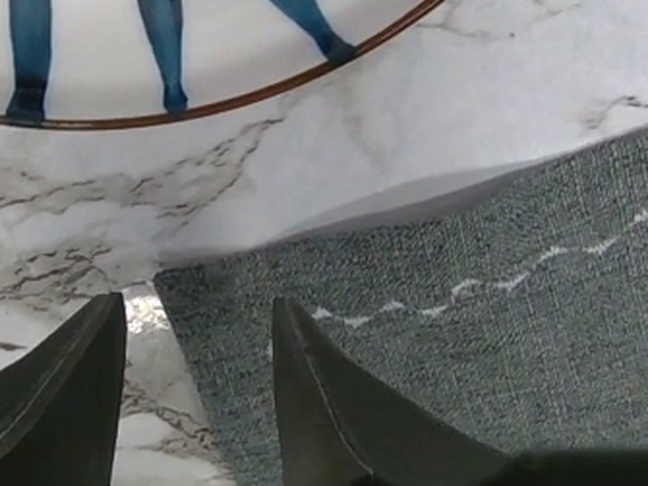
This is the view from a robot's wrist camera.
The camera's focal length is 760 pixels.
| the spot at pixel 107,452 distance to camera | 0.13m |
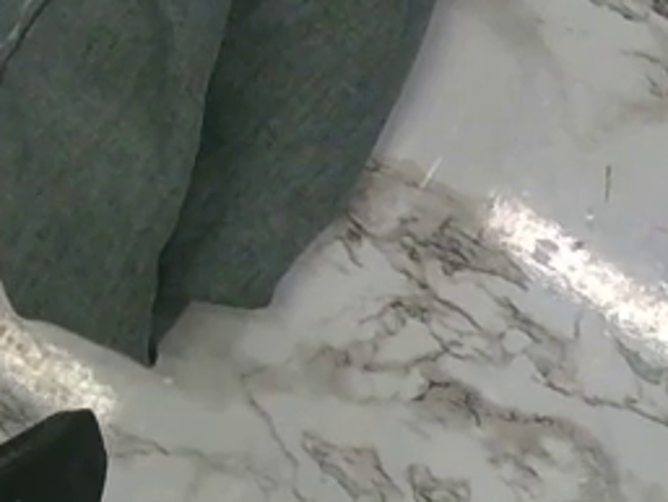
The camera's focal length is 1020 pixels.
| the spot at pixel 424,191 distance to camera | 0.38m |
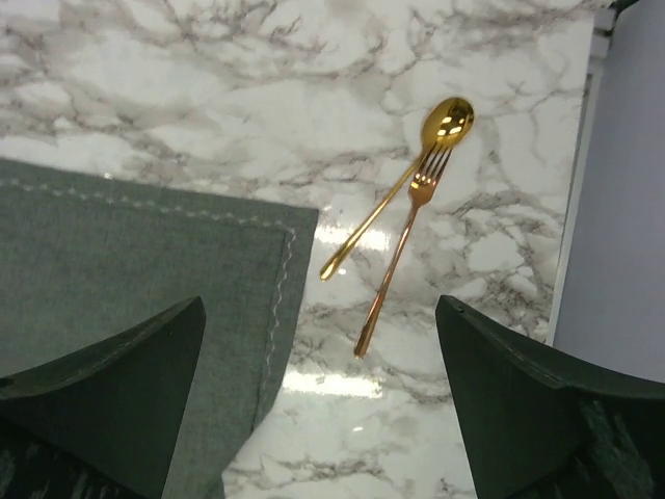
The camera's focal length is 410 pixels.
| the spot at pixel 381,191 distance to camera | 0.39m |
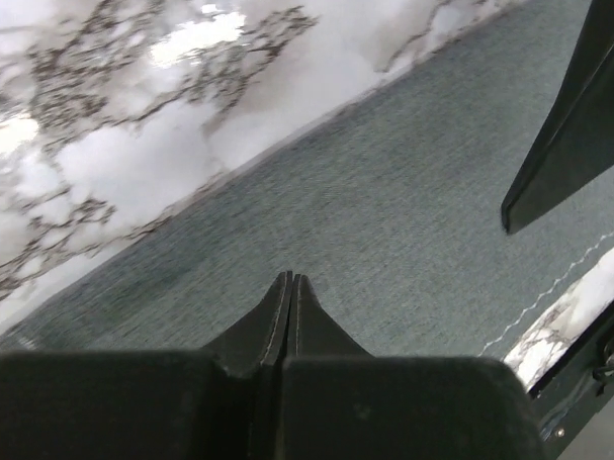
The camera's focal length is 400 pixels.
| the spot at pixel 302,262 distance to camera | 0.21m |
